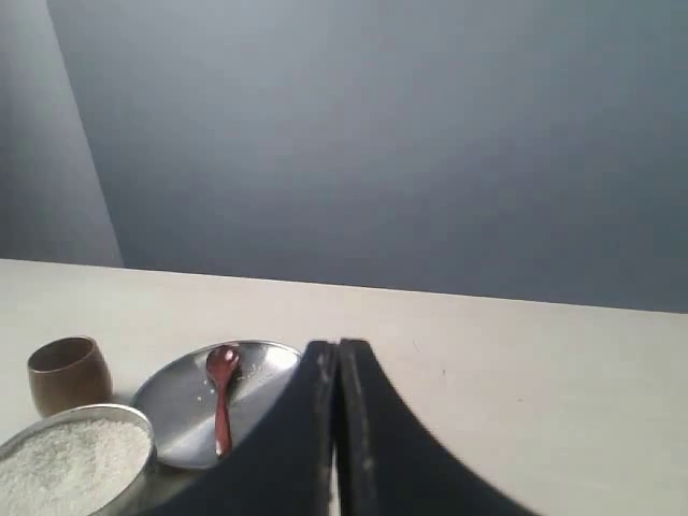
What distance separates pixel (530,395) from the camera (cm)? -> 55.0 cm.
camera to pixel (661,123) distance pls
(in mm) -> 790 mm.
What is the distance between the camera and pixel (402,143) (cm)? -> 91.8 cm.
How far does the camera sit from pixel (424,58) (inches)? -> 33.7 in.
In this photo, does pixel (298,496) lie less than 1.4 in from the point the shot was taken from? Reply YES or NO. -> NO.
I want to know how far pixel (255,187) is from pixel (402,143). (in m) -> 0.320 m.
